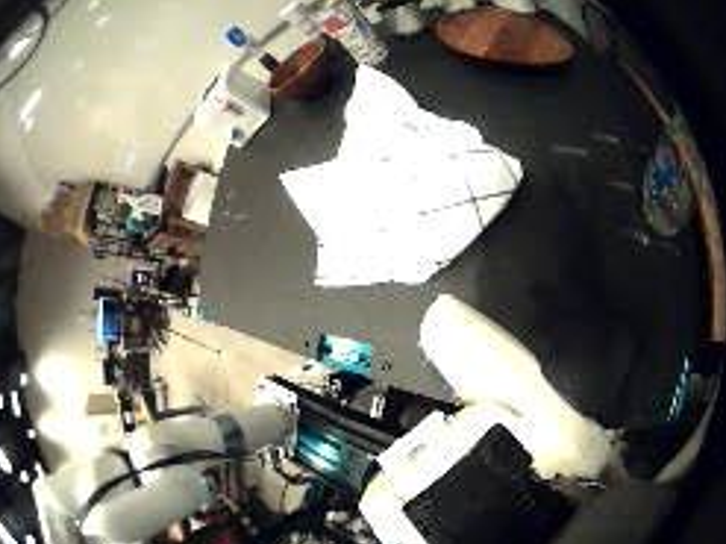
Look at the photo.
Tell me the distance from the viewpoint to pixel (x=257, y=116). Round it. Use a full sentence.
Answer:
The camera is separated from pixel (x=257, y=116) by 53 cm.
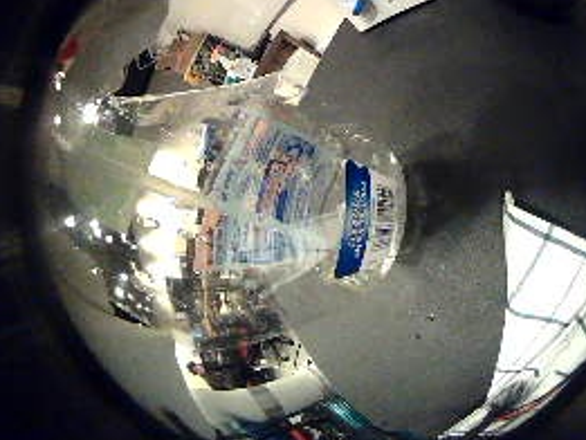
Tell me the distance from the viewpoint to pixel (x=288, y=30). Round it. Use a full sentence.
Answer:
The camera is separated from pixel (x=288, y=30) by 63 cm.
